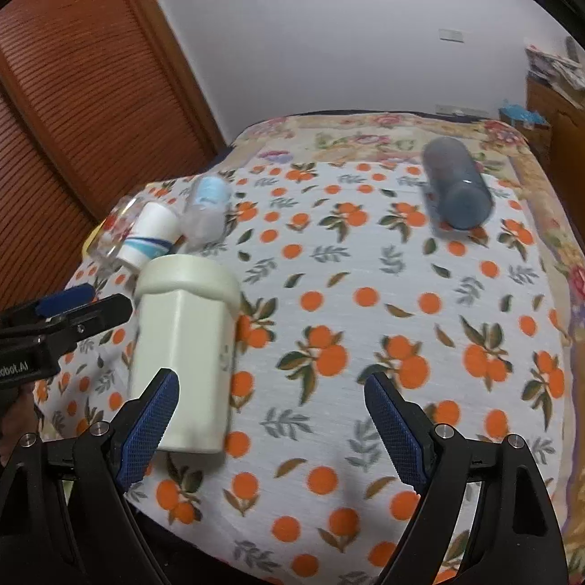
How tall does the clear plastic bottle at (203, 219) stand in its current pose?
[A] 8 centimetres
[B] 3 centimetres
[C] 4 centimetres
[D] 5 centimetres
D
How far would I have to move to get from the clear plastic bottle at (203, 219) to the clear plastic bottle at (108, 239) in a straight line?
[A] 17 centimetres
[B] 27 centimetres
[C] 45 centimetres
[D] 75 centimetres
A
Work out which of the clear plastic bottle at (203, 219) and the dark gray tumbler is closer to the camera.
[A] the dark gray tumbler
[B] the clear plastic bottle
A
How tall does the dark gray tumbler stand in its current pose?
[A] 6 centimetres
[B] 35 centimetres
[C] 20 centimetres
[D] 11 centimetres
A
